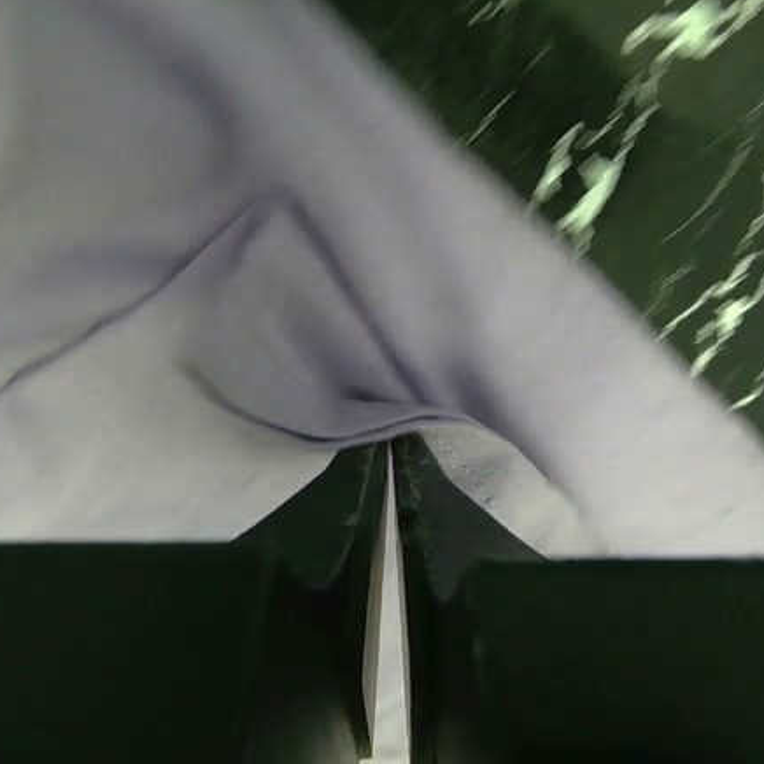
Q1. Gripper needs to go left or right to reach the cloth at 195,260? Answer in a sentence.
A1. Compared with the jaws, the cloth at 195,260 is off to the left.

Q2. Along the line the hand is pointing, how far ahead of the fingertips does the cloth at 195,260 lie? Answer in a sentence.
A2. Along where the gripper points, the separation between its tips and the cloth at 195,260 is 0.023 m.

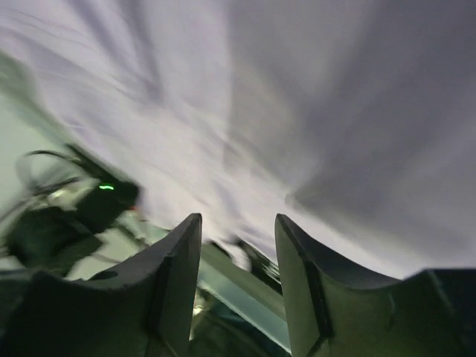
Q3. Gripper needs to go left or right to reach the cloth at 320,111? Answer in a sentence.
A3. Compared with the jaws, the cloth at 320,111 is off to the right.

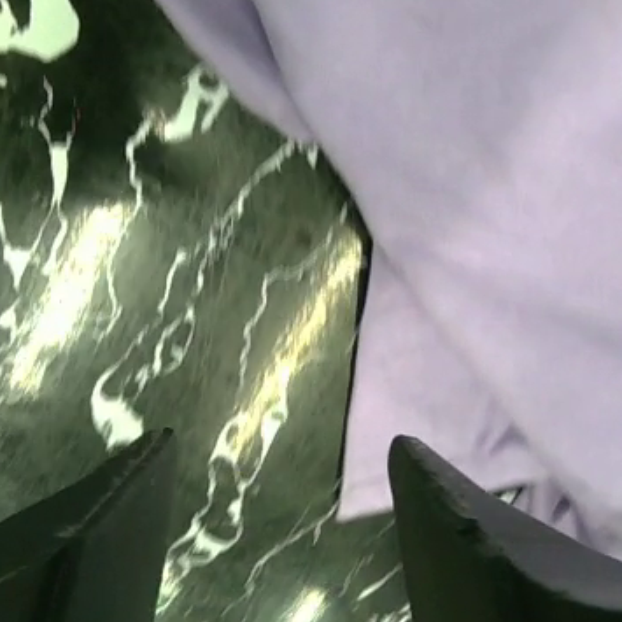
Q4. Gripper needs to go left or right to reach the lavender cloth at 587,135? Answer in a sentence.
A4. Compared with the jaws, the lavender cloth is off to the right.

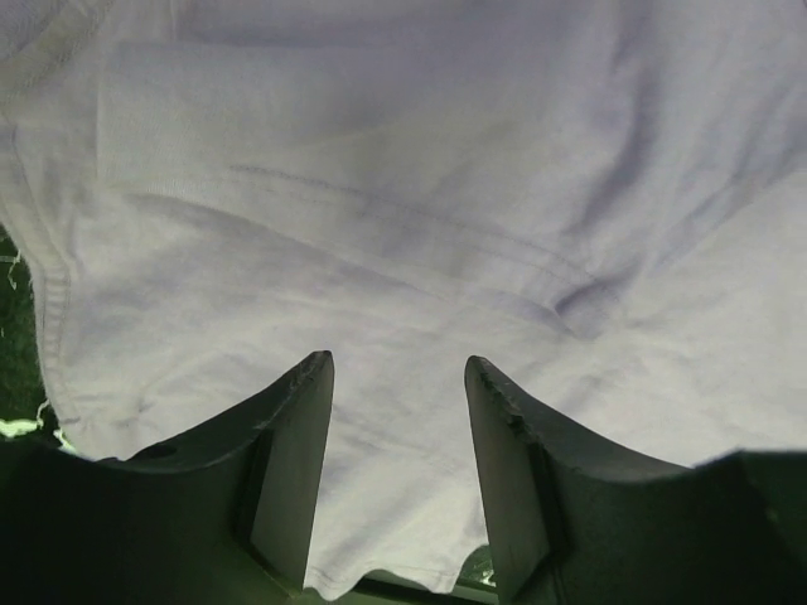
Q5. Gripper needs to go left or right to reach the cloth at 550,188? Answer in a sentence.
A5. Compared with the jaws, the cloth is off to the right.

